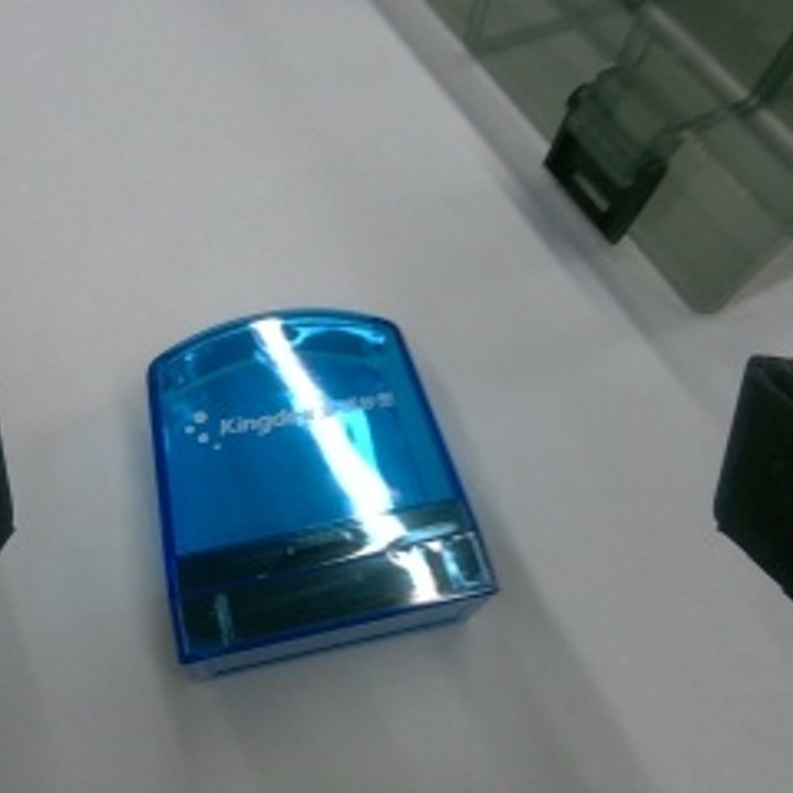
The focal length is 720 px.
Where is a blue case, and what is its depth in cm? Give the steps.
Location: (322, 536)
Edges: (268, 316), (342, 642)
Apparent size = sqrt((342 - 268)^2 + (642 - 316)^2) = 334 px
Real size ≈ 5.8 cm
Depth = focal length * real size / apparent size = 720 * 5.8 / 334 = 12.5 cm
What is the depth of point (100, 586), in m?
0.13
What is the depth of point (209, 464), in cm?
12.0
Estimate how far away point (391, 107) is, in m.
0.19
